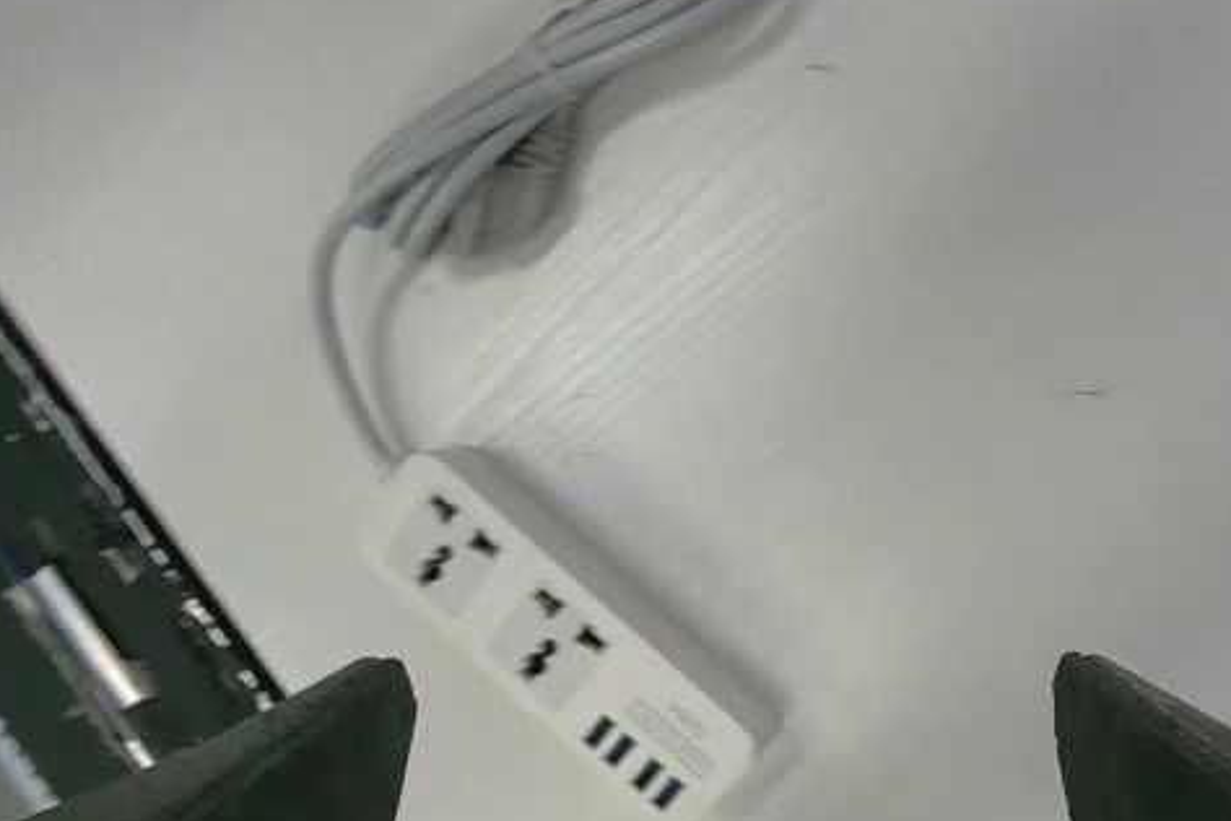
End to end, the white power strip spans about 15.6cm.
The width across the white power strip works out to 5.5cm.
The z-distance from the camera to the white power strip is 38.0cm.
